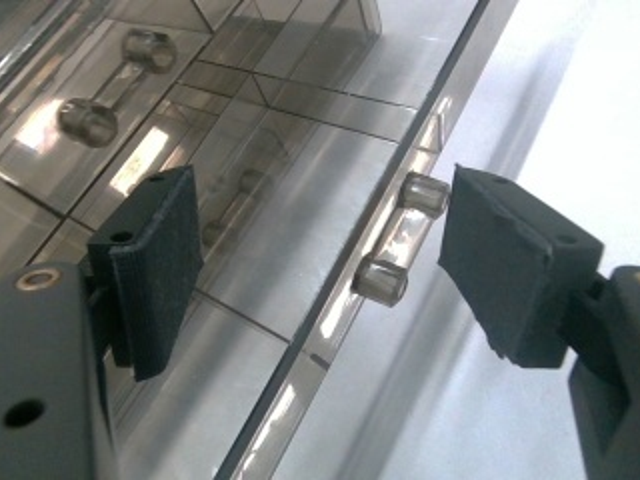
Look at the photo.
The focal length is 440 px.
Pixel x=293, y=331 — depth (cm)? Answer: 15.6cm.
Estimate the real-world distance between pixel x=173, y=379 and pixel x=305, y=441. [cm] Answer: 5.7cm.
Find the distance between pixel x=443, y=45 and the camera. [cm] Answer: 19.5cm.
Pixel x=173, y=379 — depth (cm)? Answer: 16.1cm.
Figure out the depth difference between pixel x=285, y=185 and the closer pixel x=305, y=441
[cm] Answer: 4.9cm.
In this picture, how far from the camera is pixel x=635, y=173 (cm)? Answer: 14.5cm.
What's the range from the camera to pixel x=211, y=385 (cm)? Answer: 15.5cm.
